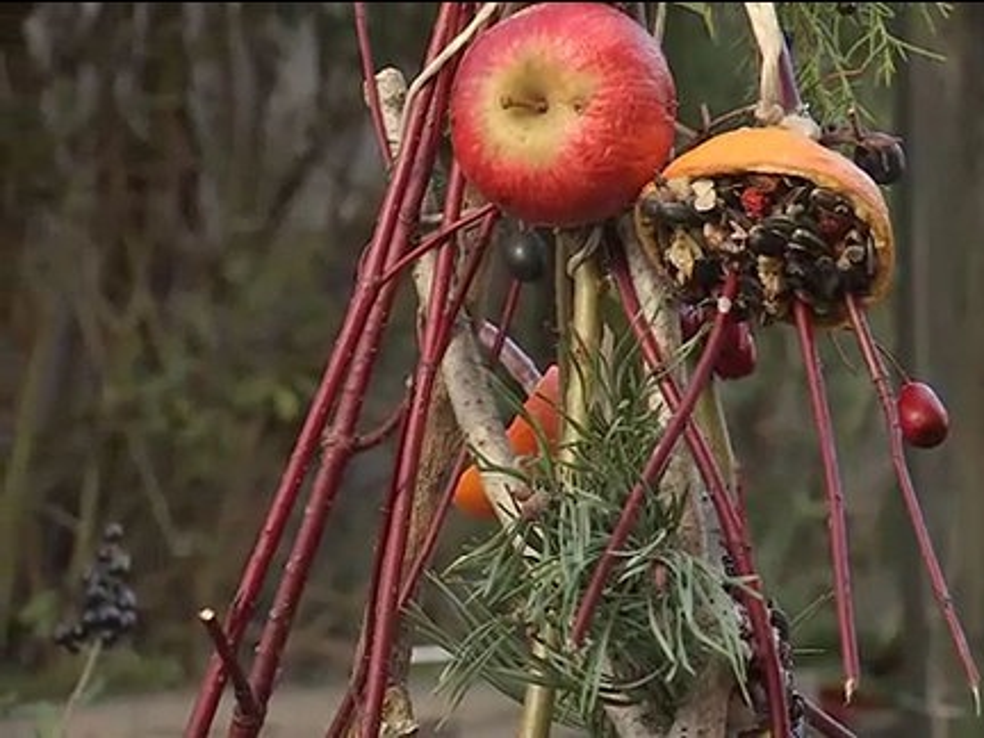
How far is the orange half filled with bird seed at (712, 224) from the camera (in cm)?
143.7
